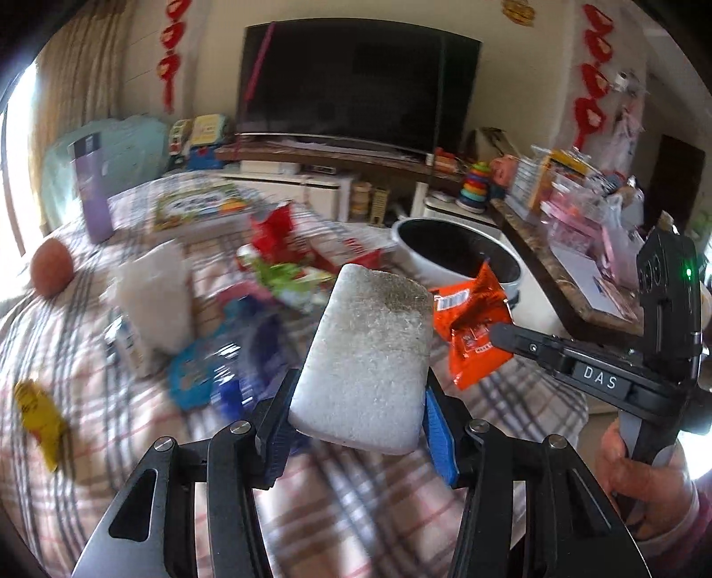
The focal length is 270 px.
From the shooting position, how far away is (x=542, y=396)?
220 mm

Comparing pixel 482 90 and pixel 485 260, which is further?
pixel 482 90

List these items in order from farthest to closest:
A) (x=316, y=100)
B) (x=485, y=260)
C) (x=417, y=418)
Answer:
1. (x=316, y=100)
2. (x=485, y=260)
3. (x=417, y=418)

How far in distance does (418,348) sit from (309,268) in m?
0.17

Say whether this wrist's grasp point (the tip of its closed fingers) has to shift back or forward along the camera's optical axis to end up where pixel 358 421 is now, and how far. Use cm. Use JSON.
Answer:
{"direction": "back", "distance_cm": 4.4}

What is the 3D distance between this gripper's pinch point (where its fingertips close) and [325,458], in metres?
0.08

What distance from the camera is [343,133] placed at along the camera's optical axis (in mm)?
1243

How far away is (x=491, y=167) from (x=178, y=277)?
138.5 centimetres

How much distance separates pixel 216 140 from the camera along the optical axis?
121.5 centimetres

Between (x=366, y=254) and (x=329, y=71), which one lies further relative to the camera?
(x=329, y=71)

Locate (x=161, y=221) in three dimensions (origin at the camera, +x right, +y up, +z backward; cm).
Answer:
(-30.3, 12.7, -32.6)

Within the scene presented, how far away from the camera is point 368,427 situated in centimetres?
8.5

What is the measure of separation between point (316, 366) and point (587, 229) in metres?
0.88

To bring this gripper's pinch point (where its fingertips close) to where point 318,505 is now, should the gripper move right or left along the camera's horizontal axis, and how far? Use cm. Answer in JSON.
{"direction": "left", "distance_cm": 2.5}

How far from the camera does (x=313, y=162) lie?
1.18 metres

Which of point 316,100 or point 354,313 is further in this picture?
point 316,100

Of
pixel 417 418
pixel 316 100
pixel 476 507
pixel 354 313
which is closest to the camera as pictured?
pixel 476 507

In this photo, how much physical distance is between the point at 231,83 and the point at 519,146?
6.016 ft

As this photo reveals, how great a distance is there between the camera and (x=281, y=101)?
115.0 cm

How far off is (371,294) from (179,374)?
16.5 centimetres

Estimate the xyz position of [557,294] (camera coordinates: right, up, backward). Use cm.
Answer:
(44.3, 2.4, -50.4)

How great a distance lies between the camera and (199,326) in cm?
21.4

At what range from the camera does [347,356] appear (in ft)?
0.33

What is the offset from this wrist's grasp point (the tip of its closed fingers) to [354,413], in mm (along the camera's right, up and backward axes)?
(-1, -2, 42)

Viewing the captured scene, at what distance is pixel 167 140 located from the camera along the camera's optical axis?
3.882ft

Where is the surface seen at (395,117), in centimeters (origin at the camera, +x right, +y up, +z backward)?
(17.8, 92.9, -113.3)

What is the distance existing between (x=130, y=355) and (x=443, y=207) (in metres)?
1.29
